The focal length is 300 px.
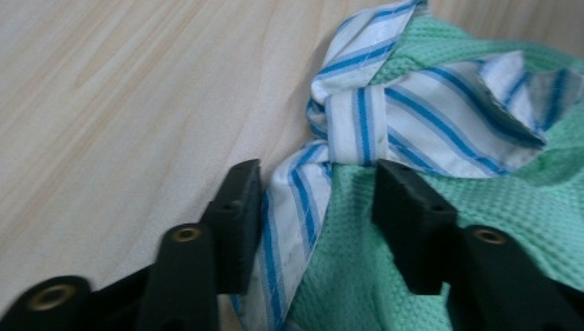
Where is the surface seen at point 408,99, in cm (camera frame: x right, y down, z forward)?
(3.7, -2.0, 9.3)

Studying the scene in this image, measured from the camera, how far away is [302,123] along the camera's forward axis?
0.404 ft

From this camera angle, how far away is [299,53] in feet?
0.441

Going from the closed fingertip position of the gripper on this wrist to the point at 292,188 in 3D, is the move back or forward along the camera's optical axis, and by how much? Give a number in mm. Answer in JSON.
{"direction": "back", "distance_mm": 25}

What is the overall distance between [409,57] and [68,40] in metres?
0.140

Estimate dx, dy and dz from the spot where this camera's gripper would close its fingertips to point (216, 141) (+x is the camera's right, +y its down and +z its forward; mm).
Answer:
(-40, -16, 5)

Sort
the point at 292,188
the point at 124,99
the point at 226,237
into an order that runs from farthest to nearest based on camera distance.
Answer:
the point at 124,99 → the point at 292,188 → the point at 226,237

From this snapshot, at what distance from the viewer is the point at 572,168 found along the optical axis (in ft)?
0.304

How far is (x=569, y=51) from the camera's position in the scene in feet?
0.484

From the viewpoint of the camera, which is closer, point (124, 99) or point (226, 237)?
point (226, 237)

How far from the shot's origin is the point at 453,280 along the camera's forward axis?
0.062 meters

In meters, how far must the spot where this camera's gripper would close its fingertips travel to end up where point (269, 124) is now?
0.031

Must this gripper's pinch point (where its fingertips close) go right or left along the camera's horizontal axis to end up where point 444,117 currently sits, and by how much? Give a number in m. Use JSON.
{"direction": "right", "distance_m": 0.036}

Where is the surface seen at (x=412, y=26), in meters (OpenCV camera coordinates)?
(0.045, -0.051, 0.109)

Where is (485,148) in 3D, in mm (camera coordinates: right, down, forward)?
(58, -5, 89)

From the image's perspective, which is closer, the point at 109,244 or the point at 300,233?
the point at 300,233

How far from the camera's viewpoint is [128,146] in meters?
0.114

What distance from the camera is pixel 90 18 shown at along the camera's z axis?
0.132 metres

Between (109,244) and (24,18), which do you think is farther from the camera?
(24,18)

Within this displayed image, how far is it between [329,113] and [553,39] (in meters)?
0.140

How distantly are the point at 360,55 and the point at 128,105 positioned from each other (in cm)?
9.2

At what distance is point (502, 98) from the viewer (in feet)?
0.276

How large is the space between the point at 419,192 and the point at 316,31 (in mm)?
98

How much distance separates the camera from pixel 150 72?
125 millimetres

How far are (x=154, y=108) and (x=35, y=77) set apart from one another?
0.167ft

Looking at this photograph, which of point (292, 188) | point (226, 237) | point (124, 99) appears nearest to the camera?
point (226, 237)

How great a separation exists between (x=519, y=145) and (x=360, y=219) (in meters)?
0.052
